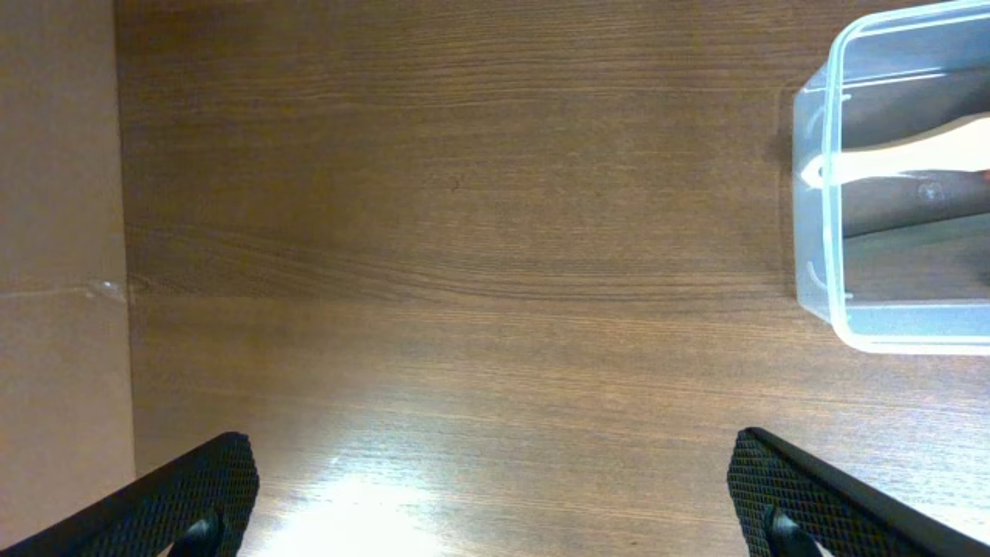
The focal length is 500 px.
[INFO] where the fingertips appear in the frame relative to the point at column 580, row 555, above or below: above
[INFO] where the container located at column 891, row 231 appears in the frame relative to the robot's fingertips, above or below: above
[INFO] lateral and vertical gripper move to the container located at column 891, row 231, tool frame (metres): 0.283 to the right; 0.053 down
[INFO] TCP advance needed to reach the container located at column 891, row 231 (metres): 0.266
